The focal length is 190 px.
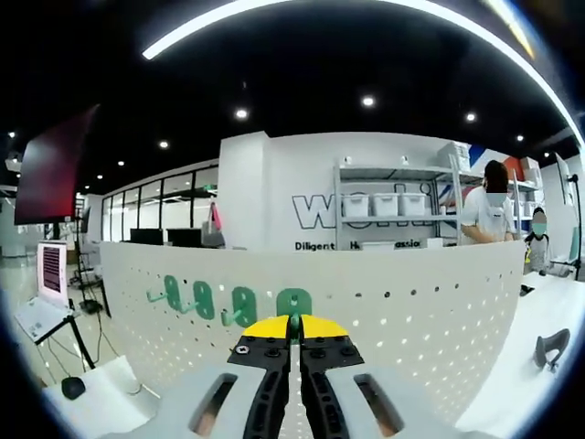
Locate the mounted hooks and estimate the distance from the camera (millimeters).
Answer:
(203,300), 181 millimeters

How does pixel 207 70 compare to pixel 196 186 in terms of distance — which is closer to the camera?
pixel 207 70

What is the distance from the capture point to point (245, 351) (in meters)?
0.063

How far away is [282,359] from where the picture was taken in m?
0.061

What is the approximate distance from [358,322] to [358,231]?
242.7 centimetres

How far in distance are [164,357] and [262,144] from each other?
2685mm

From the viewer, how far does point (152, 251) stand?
0.650 feet

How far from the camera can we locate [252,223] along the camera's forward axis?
8.195 ft

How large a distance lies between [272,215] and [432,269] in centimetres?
261.3

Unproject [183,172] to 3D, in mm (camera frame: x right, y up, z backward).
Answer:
(-2458, 1184, -3602)

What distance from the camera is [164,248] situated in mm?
192

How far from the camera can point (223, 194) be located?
2587 millimetres

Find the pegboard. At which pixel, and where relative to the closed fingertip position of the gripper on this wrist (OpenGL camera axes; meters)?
(411, 302), offset (0.093, -0.013, -0.014)

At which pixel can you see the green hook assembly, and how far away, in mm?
(294,305), 131 mm

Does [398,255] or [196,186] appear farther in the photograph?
[196,186]

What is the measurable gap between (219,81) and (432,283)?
2.878 m

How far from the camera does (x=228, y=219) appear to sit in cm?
255.6

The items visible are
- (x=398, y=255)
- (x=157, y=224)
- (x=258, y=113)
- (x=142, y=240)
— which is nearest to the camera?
(x=398, y=255)

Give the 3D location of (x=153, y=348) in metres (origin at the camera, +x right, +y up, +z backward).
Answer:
(-0.240, -0.206, -0.208)

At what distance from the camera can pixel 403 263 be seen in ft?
0.474
